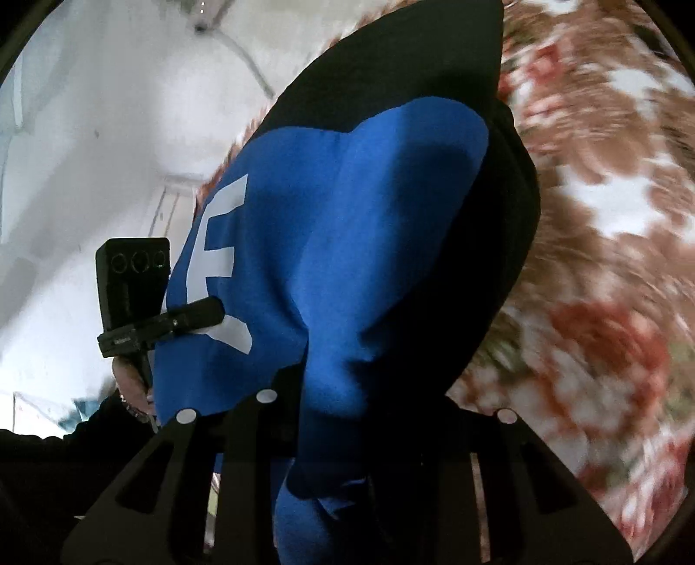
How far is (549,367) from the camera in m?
0.185

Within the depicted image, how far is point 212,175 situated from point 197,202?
153 millimetres

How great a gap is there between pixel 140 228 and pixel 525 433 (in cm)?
147.8

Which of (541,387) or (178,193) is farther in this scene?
(178,193)

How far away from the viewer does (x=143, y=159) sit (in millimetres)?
949

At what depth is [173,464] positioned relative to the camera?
4.3 centimetres

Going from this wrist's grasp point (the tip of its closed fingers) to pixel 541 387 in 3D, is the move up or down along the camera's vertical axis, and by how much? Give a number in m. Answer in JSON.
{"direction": "down", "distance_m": 0.063}

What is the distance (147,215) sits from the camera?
1036mm

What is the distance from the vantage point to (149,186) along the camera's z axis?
105.3cm

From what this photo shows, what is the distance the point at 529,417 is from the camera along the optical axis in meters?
0.184

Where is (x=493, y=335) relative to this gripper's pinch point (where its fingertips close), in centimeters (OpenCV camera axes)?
(14.3, 1.7, 10.5)

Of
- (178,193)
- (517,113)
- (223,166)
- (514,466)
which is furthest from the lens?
(178,193)

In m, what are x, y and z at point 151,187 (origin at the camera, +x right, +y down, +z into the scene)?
(-1.037, -0.493, 1.059)

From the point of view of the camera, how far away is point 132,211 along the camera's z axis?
990 millimetres

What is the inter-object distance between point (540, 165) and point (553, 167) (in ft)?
0.054

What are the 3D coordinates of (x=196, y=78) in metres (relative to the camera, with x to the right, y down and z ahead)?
(-0.518, -0.689, 0.593)

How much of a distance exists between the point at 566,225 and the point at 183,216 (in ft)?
4.721

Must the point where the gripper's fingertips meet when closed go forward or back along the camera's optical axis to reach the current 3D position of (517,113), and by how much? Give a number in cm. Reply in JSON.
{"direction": "forward", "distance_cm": 11.4}

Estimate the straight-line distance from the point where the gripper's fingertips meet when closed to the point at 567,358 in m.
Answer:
0.206

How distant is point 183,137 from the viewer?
863 mm

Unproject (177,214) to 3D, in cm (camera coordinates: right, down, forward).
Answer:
(-86.7, -34.1, 112.4)

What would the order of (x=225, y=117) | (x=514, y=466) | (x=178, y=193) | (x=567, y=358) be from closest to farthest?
(x=514, y=466)
(x=567, y=358)
(x=225, y=117)
(x=178, y=193)

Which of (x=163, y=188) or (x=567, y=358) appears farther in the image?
(x=163, y=188)

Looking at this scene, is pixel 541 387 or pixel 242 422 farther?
pixel 541 387

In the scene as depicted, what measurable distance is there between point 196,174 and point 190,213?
20.1 centimetres

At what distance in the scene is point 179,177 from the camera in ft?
3.710

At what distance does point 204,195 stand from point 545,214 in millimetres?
1271
